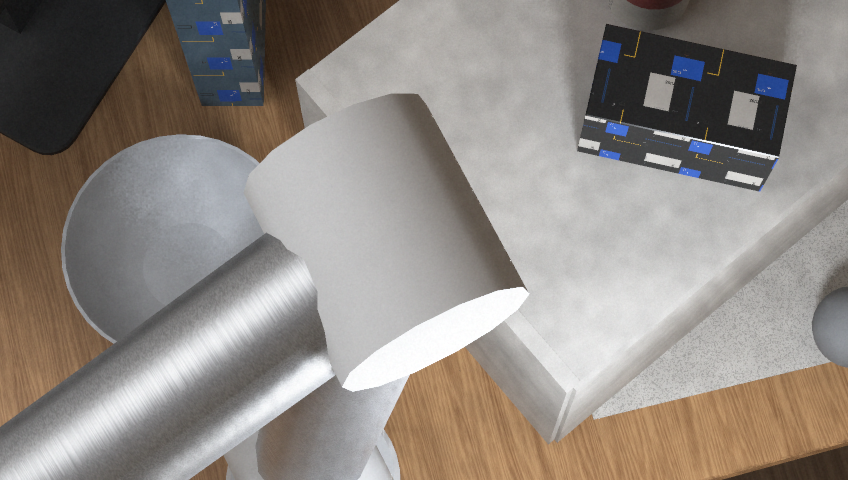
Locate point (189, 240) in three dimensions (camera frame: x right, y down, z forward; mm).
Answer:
(-196, 0, 1576)

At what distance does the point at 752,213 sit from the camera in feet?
4.47

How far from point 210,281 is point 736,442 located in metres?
0.70

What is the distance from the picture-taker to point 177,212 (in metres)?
1.58

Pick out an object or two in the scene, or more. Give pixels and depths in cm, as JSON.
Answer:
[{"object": "bowl", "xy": [154, 227], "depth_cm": 157.8}]

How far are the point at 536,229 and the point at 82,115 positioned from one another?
1.486 feet

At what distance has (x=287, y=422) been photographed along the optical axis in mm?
1196

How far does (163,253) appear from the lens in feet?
5.16

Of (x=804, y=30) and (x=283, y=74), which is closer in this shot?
(x=804, y=30)

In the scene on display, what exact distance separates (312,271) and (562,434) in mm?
620

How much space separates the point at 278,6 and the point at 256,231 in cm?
20.8

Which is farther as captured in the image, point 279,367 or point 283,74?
point 283,74

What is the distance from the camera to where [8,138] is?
1606 mm

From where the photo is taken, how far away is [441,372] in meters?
1.55

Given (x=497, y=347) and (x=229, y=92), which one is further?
(x=229, y=92)

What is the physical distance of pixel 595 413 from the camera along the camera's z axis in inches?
60.57

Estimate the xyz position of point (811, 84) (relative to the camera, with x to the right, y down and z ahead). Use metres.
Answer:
(0.285, -0.114, 1.388)

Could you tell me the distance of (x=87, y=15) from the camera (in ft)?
5.33
